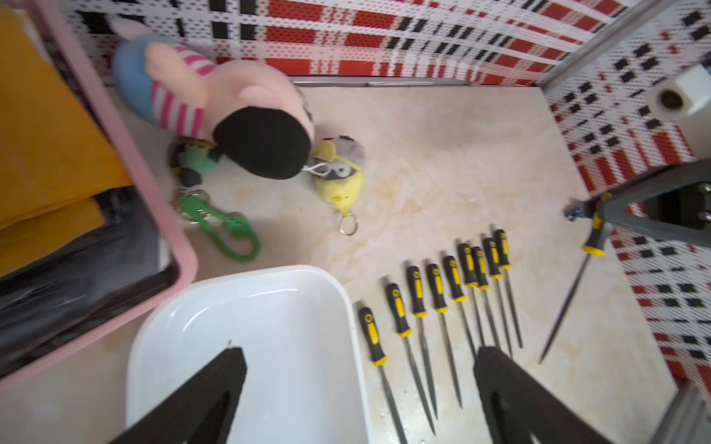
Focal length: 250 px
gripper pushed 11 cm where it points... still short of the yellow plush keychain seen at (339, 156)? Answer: Yes
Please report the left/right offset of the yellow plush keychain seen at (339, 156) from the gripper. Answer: Should be 2.2 cm left.
